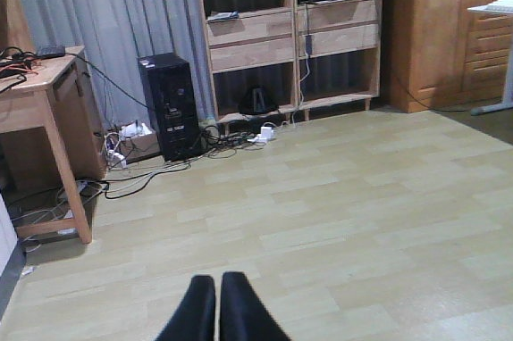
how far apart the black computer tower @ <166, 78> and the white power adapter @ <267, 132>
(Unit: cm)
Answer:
77.6 cm
